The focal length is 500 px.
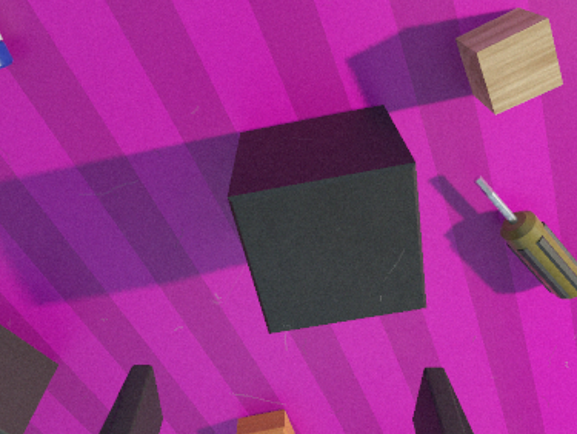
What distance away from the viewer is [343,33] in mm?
190

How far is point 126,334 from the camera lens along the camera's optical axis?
10.49 inches

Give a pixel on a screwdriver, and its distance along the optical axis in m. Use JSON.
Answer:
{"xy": [539, 248], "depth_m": 0.219}

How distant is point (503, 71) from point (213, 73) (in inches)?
4.26

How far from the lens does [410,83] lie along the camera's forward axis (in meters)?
0.200

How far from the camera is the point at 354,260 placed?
0.557ft

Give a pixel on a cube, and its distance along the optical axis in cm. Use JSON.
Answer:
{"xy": [330, 219], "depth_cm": 16.1}

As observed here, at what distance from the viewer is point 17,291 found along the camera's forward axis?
0.251m

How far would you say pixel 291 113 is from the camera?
20.5cm

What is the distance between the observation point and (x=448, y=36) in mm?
190

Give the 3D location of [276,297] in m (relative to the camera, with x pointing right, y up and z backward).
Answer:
(-0.004, -0.029, -0.178)

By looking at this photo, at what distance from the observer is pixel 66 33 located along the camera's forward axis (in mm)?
189

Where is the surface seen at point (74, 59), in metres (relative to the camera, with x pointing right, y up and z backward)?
(-0.082, 0.061, -0.194)
